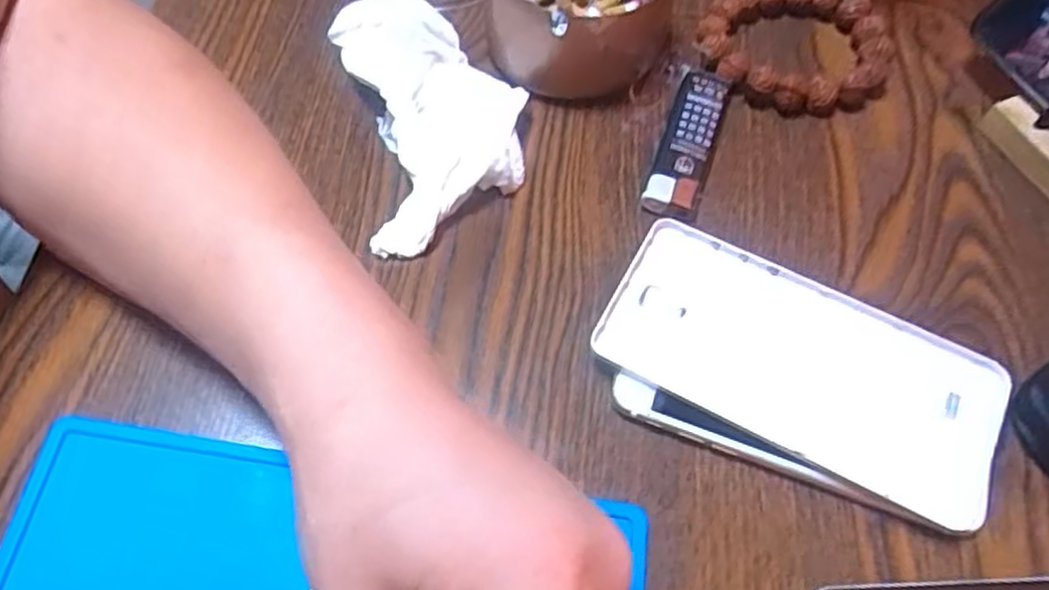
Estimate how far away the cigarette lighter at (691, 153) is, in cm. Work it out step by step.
Opposite edges: (710, 71), (663, 216)
Real span ≈ 7.0 cm
Span in the image = √((710 - 663)² + (216 - 71)²) = 152 px
Focal length ≈ 750 px
Distance from the camera = focal length · real span / span in the image = 750 · 7.0 / 152 = 34.5 cm
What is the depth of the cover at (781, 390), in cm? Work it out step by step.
Opposite edges: (616, 287), (996, 457)
Real span ≈ 16.1 cm
Span in the image = √((996 - 616)² + (457 - 287)²) = 416 px
Distance from the camera = focal length · real span / span in the image = 750 · 16.1 / 416 = 29.0 cm
